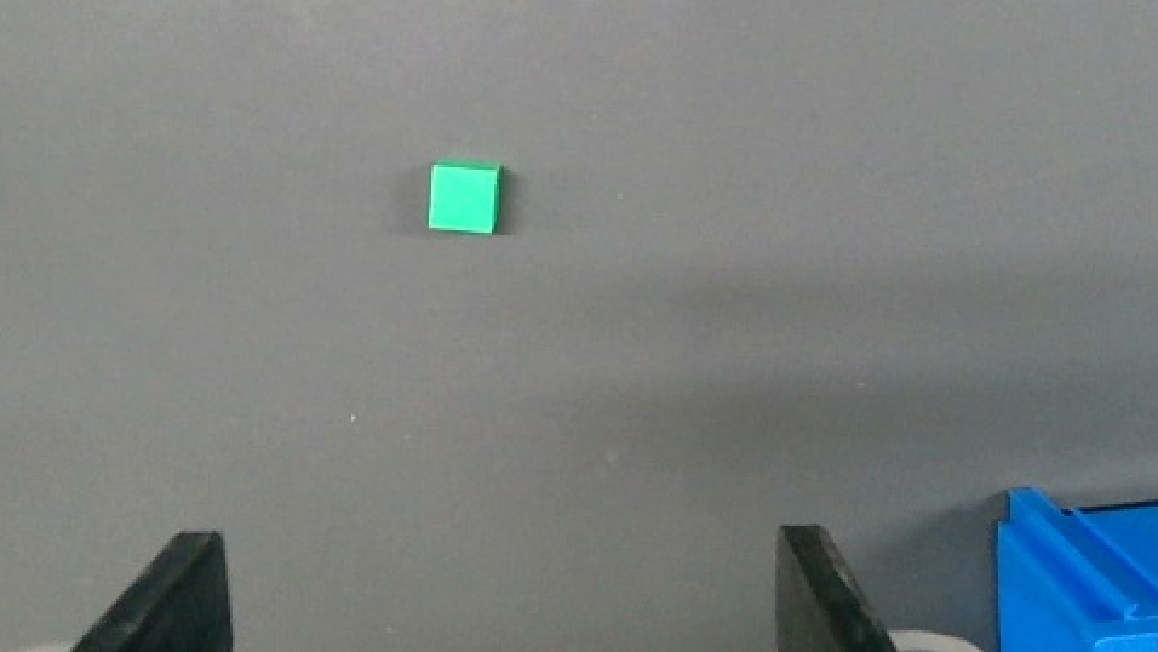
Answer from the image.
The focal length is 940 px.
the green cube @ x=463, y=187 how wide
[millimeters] ~38 millimeters
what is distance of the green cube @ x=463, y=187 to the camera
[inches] ~20 inches
